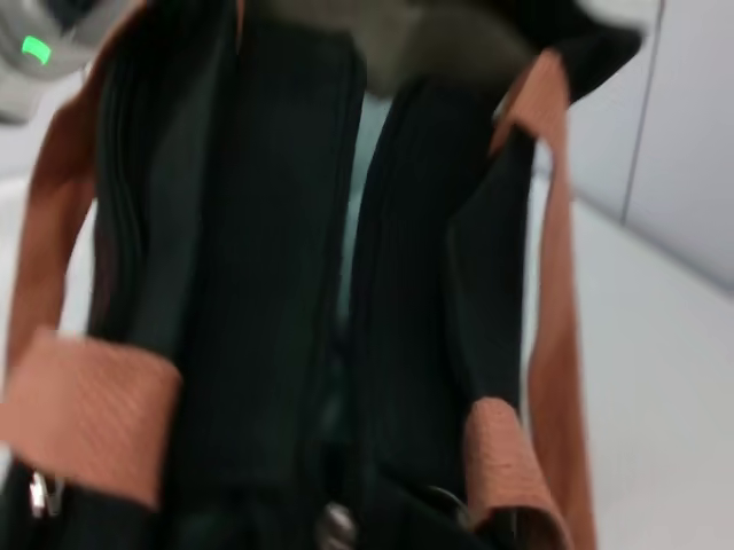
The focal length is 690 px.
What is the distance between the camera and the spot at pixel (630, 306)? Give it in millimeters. ~629 millimeters
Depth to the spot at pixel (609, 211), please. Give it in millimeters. ~750 millimeters
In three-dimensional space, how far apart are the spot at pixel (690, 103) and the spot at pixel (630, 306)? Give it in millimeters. ~181 millimeters
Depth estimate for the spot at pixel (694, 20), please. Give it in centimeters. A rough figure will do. ~55 centimeters
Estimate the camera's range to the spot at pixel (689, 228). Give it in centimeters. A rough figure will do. ~65 centimeters
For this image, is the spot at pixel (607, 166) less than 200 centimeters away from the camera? yes
